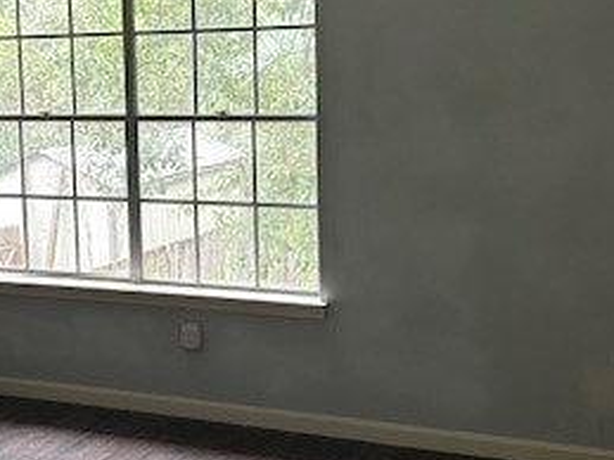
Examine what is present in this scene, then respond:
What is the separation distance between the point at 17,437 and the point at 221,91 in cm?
166

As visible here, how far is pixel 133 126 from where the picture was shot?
4.66 metres

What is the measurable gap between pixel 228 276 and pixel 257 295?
0.18m

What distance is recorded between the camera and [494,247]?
4.16m

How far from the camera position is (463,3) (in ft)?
13.3

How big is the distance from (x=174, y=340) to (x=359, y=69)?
1.40m

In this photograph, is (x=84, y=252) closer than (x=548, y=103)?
No

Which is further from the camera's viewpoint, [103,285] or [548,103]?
[103,285]

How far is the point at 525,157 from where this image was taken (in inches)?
160

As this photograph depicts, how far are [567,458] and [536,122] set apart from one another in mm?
1235

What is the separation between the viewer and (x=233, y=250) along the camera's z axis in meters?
4.64

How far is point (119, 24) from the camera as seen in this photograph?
182 inches

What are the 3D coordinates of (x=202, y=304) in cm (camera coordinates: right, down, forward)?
(-44, 31, 457)

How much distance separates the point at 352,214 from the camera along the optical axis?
4.34 metres

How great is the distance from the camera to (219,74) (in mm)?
4501

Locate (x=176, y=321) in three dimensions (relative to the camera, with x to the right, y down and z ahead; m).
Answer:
(-0.56, 0.39, 4.67)

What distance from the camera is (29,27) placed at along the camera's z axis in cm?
479

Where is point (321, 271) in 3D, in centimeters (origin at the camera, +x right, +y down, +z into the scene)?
(5, 16, 442)

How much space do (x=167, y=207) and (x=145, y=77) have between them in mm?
565

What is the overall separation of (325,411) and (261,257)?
67 cm
